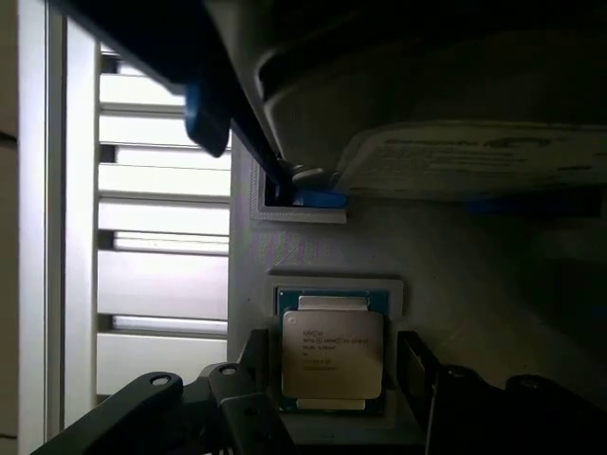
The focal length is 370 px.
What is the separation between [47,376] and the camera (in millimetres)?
174

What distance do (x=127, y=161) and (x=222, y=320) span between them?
85 mm

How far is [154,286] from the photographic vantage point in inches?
6.75

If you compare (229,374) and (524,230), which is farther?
(524,230)

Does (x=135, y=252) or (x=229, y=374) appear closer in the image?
(x=229, y=374)

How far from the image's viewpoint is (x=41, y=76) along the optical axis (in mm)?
165

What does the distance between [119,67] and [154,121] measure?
30 millimetres

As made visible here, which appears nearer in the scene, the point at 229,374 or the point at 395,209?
the point at 229,374

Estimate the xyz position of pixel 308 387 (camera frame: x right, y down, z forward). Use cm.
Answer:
(0.2, 6.4, 15.3)

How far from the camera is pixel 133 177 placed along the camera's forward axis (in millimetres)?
169

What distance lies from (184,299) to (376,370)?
0.09 meters

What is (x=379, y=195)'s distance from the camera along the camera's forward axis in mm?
150

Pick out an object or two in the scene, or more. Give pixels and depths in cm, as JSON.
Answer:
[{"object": "cpu", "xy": [333, 353], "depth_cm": 15.2}]

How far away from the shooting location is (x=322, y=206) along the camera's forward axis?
0.483ft

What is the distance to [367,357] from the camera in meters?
0.15

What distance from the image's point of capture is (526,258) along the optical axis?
0.16 metres

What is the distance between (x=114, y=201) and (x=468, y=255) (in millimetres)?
161

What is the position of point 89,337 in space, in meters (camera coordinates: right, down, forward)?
(-0.100, 0.050, 0.173)
